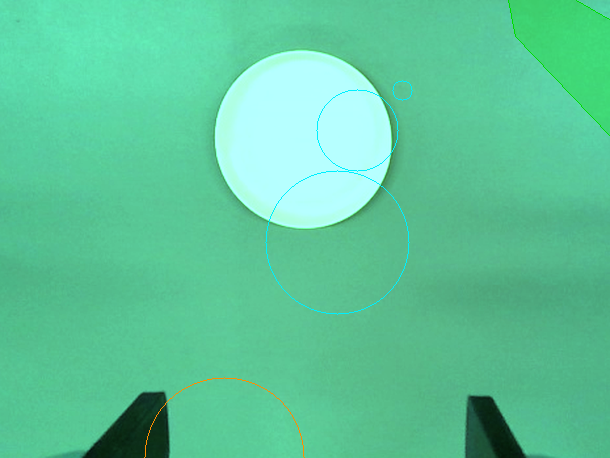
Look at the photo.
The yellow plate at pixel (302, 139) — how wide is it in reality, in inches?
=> 7.3 inches
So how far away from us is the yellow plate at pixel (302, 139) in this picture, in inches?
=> 21.4 inches
